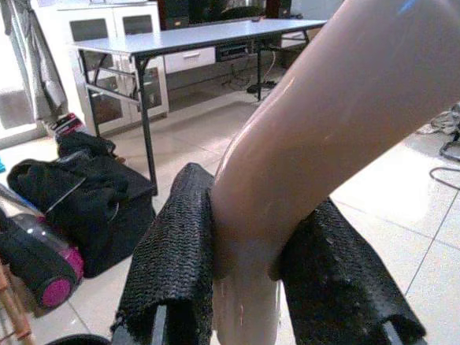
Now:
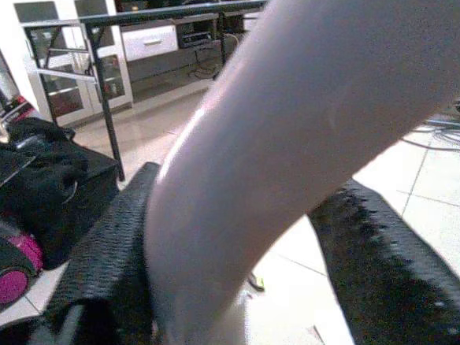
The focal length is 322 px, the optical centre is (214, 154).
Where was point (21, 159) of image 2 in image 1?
[74, 179]
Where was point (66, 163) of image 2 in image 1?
[110, 185]
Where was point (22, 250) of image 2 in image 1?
[69, 261]
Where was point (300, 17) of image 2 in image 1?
out of view
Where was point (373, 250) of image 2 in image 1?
on the gripper
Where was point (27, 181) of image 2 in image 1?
[78, 201]
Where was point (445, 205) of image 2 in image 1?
out of view
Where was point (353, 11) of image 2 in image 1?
out of view
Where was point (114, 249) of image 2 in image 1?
on the gripper
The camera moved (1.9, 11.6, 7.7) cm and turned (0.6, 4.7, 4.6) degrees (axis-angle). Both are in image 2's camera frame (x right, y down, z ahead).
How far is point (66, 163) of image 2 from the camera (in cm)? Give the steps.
Same point in image 1: (110, 185)
Lens distortion: small
Without the rotation = (110, 185) rotated by (-0.6, -4.7, -4.6) degrees = (83, 199)
Disparity in y = 199 - 163 = 36 px
Pixels from centre = 199 - 154 = 45 px
Depth = (focal length · move down - pixels from centre · move ahead) / disparity = (322 · 11.6 - 45 · 7.7) / 36 = (3735.2 - 346.5) / 36 = 3388.7 / 36 = 94.1 cm
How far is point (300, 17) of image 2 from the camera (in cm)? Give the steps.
Same point in image 1: out of view, so can't triangulate
Depth by eye ≈ 5.7 cm
